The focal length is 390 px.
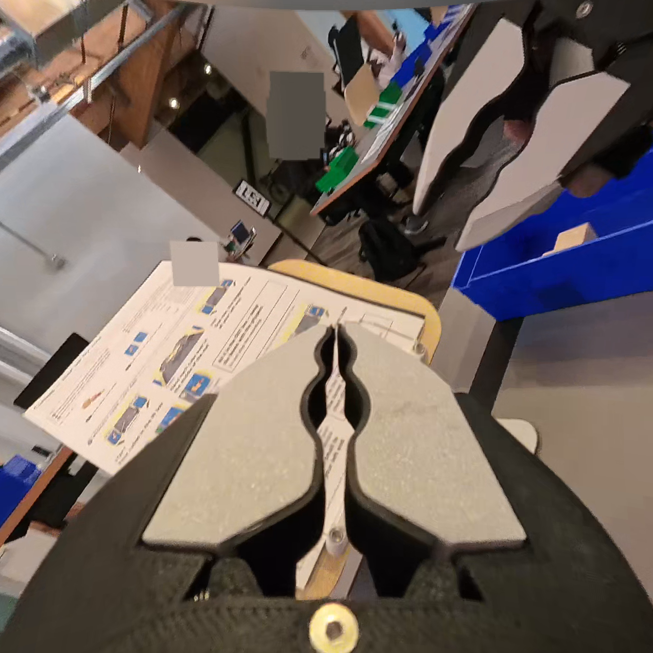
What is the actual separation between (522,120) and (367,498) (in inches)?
9.18

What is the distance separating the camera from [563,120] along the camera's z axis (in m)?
0.18

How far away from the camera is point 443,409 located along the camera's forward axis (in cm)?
8.8

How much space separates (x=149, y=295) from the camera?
567 millimetres

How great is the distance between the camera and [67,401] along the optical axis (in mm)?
486

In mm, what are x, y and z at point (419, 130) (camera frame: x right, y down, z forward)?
(807, -1650, 3509)

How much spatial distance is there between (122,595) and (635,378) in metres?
0.47

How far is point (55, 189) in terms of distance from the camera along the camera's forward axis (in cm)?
410.2

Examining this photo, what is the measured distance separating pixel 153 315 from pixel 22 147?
4.52 m

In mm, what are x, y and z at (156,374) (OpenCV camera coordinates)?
(-194, 59, 451)

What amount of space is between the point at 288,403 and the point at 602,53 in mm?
199

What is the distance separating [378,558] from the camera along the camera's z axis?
69mm

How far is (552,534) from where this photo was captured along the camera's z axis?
6.0 centimetres

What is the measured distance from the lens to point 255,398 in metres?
0.09

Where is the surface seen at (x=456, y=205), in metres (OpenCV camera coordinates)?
(0.911, -0.819, 2.789)

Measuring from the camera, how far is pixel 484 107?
20.1 centimetres
